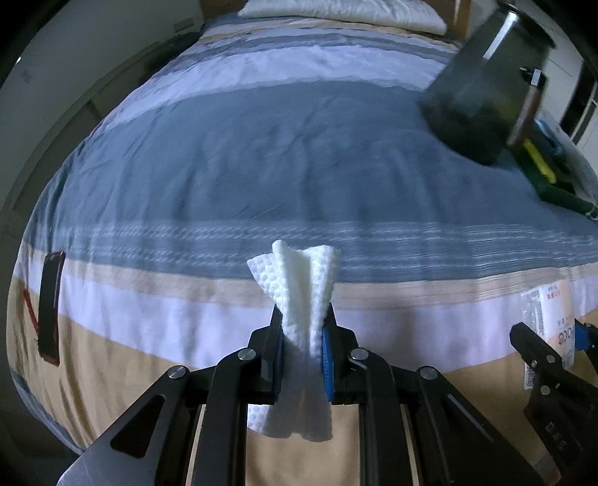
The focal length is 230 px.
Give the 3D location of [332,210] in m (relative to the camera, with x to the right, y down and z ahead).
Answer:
(0.023, -0.034, 0.181)

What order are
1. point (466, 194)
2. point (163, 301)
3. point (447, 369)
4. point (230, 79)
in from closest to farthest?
point (447, 369) < point (163, 301) < point (466, 194) < point (230, 79)

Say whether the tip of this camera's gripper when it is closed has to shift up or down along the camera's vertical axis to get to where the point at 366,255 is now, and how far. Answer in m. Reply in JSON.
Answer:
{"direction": "up", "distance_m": 0.033}

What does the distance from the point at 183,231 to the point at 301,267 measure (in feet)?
0.46

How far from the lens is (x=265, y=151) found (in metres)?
0.22

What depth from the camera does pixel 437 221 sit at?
0.553 ft

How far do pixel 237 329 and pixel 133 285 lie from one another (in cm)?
11.6

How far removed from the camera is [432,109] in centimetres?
22.8

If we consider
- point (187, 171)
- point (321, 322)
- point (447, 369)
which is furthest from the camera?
point (187, 171)

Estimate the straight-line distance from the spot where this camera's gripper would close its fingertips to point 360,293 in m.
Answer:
0.04

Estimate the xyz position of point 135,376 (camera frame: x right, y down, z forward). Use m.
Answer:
(-0.146, 0.108, 0.139)

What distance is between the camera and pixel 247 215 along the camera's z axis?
19.0cm

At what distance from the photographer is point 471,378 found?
0.12 m

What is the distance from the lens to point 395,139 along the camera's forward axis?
0.21m

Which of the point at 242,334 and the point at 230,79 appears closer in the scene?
the point at 242,334

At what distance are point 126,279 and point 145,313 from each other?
4.9 cm

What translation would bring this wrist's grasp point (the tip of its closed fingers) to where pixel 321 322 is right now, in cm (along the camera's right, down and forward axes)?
(0.9, -0.5, -3.4)

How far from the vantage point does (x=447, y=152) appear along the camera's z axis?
206 millimetres

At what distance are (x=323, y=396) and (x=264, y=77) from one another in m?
0.45

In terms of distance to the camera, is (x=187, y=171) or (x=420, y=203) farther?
(x=187, y=171)

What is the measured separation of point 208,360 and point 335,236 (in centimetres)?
12.9

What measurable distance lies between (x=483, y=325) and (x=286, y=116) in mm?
295

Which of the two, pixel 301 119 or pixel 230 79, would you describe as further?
pixel 230 79

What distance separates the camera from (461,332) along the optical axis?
0.13 metres

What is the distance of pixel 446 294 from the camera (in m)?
0.14

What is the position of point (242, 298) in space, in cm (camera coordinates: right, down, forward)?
(-4.5, 3.4, 16.5)

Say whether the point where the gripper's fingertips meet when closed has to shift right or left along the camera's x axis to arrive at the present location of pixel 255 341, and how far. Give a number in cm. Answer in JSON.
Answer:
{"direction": "left", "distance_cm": 1.8}
